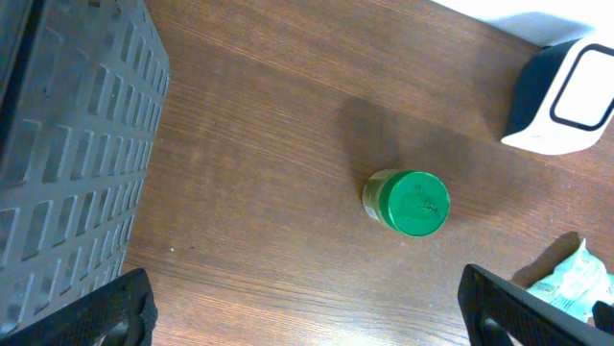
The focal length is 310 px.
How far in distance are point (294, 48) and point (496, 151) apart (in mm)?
299

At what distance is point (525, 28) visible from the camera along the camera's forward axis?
396mm

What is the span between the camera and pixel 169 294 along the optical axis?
0.357 metres

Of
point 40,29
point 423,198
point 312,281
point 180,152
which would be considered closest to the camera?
point 40,29

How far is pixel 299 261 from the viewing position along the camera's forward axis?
379mm

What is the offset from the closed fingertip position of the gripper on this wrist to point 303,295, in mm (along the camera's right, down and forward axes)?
(-4, 115, 285)

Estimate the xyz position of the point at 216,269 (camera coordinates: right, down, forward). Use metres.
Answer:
(-0.108, 0.112, 0.365)

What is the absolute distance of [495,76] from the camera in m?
0.413

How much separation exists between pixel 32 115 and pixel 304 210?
28.5 centimetres

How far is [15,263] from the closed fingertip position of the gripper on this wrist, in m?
0.135

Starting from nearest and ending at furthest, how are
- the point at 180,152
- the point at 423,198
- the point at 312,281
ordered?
the point at 423,198, the point at 180,152, the point at 312,281

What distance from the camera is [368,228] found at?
39.1 centimetres

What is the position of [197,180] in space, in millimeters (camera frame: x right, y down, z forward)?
(-128, 7, 359)

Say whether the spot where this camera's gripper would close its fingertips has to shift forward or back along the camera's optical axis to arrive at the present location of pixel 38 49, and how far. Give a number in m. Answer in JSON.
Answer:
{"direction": "forward", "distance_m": 0.022}

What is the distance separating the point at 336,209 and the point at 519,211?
0.258m

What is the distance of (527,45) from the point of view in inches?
16.51

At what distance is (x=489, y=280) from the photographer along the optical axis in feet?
0.269

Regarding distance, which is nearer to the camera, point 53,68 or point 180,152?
point 53,68

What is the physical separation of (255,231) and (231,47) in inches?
8.54

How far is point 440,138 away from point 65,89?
386 millimetres

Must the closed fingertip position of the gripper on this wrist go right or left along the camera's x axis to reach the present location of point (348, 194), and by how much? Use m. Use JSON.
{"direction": "right", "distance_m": 0.051}

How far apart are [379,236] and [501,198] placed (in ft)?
0.588

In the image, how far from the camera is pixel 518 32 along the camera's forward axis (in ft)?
1.338

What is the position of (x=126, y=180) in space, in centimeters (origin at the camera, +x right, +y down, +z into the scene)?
(-16.1, 0.6, 27.4)

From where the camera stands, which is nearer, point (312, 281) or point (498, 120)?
point (312, 281)

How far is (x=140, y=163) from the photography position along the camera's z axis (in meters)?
0.312

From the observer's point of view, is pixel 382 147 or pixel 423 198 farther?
pixel 382 147
